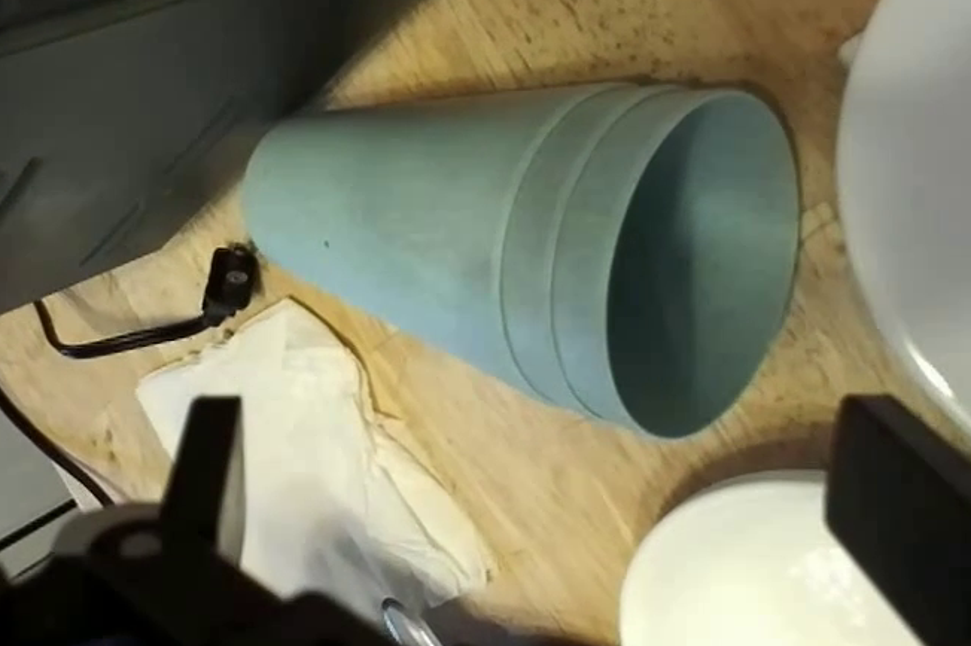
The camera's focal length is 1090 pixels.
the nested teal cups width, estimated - 7.9 centimetres
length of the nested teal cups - 16.7 centimetres
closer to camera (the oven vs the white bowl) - the oven
